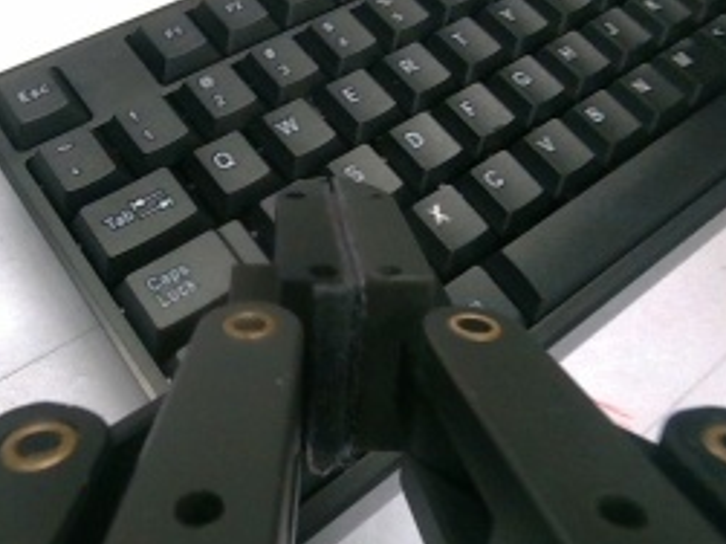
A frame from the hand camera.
### Give your best guess for how wide the key at 128,227 is. [millimetres] Return JSON.
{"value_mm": 16}

